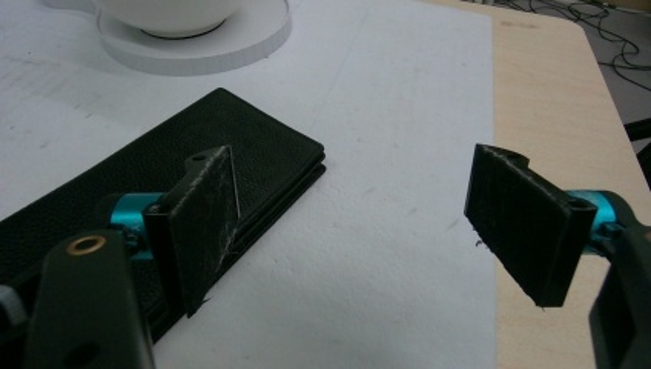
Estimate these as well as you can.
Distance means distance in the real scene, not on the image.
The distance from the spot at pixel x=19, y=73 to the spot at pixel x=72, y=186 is 163 mm.
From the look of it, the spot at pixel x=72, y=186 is 165 mm from the camera.
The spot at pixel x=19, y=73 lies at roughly 253 mm from the camera.
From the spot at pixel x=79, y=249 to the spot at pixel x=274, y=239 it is 112 mm.
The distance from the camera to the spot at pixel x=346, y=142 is 220 mm.
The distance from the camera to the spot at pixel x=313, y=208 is 186 mm.
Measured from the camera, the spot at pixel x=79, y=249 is 64 mm away.
